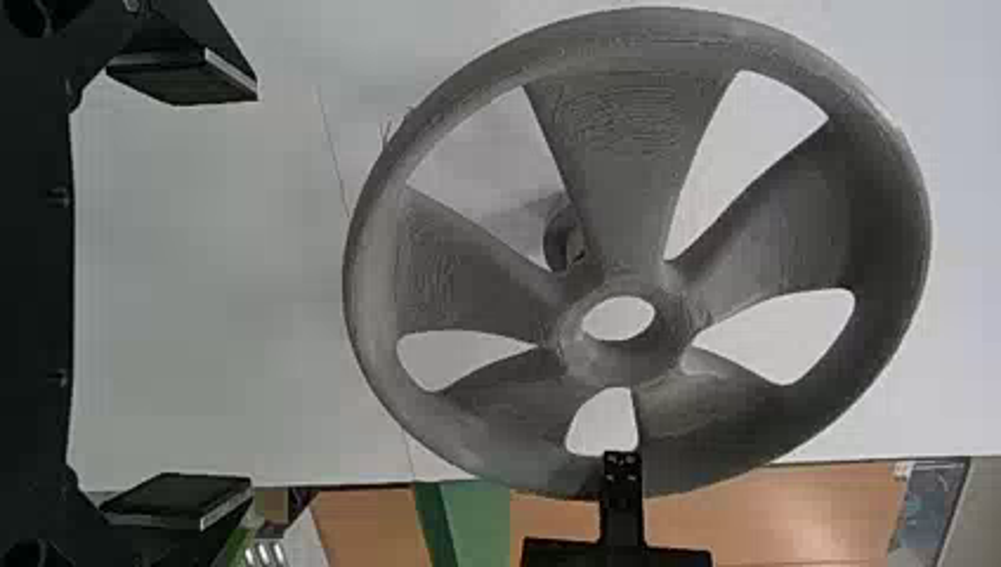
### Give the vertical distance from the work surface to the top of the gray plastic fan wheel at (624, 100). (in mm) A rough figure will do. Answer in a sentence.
Its top is 219 mm up.

